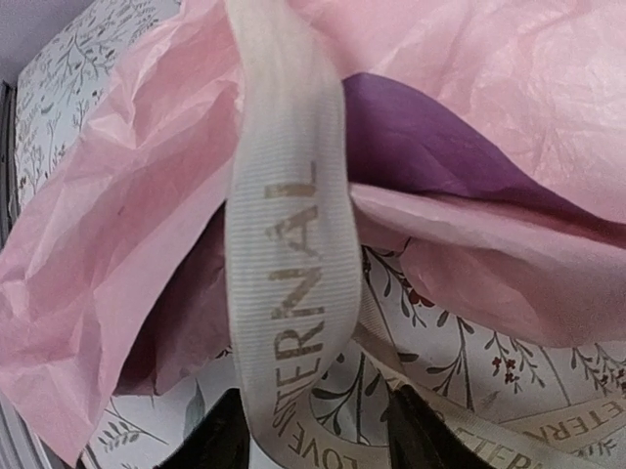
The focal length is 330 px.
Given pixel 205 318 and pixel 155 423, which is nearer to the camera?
pixel 205 318

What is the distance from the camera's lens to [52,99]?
257mm

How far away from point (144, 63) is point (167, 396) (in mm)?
135

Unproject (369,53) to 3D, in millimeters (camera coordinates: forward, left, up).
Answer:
(79, -14, 47)

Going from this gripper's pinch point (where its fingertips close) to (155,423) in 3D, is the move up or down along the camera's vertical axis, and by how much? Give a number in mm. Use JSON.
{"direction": "down", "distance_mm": 36}

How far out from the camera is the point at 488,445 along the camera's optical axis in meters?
0.09

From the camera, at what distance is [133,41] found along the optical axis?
9.80 inches

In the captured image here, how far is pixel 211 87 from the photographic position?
94 millimetres

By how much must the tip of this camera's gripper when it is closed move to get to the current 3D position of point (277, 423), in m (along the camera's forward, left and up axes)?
(-0.022, 0.010, 0.006)

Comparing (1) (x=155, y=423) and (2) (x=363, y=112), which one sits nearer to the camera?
(2) (x=363, y=112)

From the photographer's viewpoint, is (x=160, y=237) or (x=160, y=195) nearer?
(x=160, y=237)

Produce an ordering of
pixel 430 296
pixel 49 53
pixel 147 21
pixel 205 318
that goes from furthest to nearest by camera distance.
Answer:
pixel 49 53
pixel 147 21
pixel 430 296
pixel 205 318

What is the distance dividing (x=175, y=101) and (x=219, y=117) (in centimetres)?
1.7

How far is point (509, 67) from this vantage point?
2.46 inches

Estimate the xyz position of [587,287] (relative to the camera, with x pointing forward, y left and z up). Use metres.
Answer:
(0.046, -0.049, -0.010)

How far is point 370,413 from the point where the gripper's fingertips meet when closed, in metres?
0.03

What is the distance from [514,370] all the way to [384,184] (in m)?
0.10

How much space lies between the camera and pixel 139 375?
9.1 cm

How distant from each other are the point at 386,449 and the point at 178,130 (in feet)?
0.33

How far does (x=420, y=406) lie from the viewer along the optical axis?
0.235ft

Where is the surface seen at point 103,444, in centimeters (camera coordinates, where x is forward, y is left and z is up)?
(12.5, 11.0, -11.0)

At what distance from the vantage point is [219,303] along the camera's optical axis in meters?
0.08

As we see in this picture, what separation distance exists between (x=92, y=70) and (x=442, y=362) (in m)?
0.36

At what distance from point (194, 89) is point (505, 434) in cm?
16.0

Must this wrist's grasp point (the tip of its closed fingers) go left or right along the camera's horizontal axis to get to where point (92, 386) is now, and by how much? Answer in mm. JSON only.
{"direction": "left", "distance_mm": 50}

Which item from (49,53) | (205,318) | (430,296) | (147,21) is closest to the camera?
(205,318)

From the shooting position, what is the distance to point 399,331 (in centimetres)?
12.1
